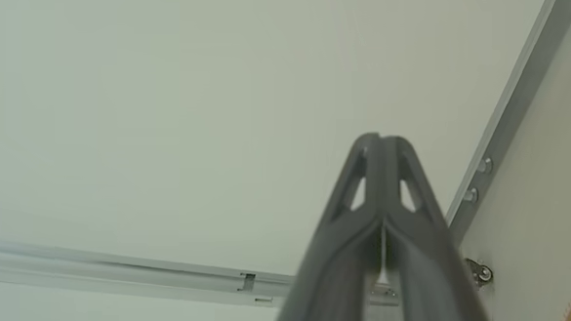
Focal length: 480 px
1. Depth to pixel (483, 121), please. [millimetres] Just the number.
894
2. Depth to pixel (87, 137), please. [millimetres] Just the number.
950
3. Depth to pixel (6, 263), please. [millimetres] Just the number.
1053
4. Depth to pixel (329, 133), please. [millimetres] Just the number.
926
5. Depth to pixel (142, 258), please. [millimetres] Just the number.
1125
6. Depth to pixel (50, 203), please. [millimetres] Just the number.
1044
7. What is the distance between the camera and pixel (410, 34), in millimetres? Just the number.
801
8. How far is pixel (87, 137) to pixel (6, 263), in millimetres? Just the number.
323
